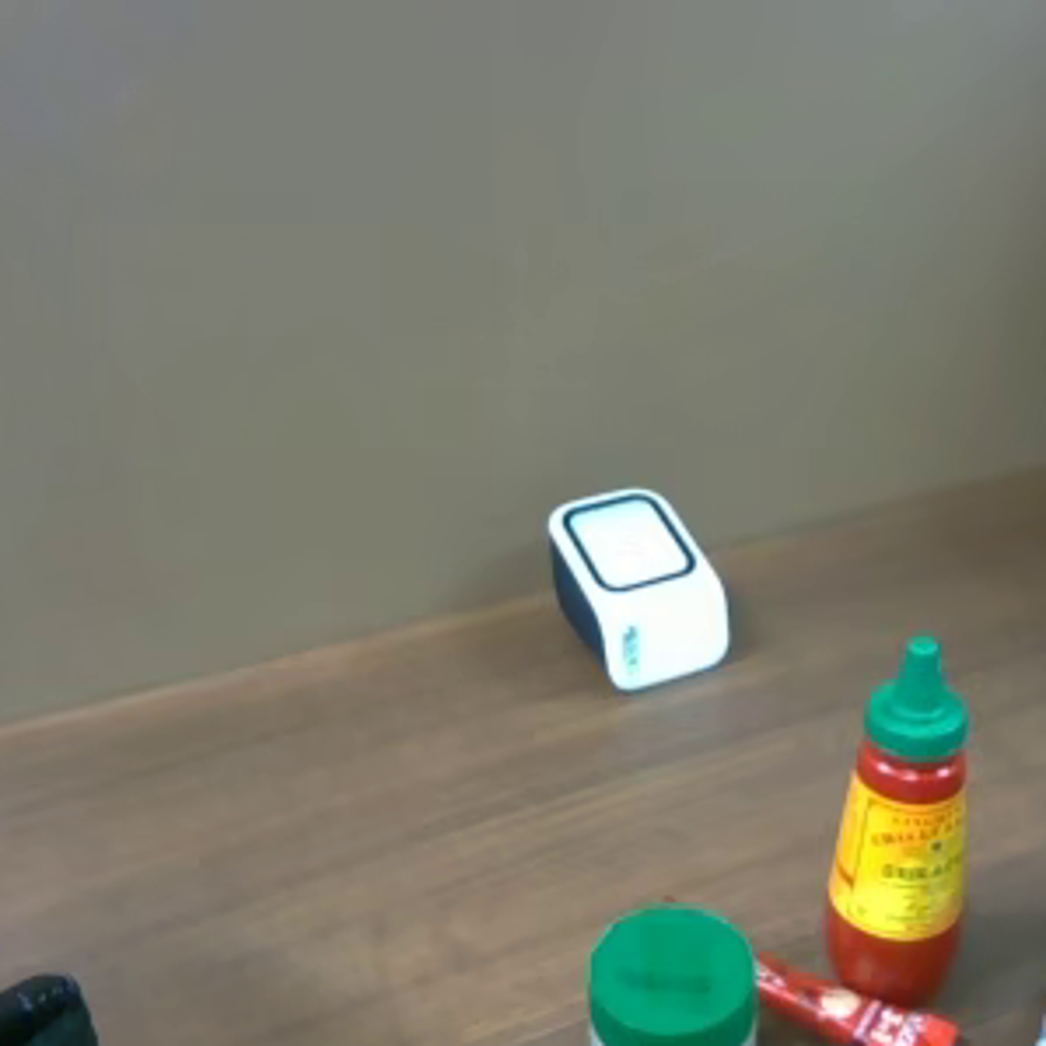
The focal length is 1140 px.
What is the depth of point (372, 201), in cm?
67.6
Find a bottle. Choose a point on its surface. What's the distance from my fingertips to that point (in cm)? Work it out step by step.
Where the fingertips would meet: at (638, 1035), depth ≈ 9.5 cm
Bottle: at (900, 855), depth ≈ 47.2 cm
Ahead = object depth - fingertip depth = 47.2 - 9.5 = 37.7 cm
Right of the fingertips ≈ 10.5 cm
Down from the fingertips ≈ 5.8 cm
Straight-line distance = √(ahead² + right² + down²) = √(37.7² + 10.5² + 5.8²) = 39.6 cm
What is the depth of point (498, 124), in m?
0.685
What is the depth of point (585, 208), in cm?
73.3
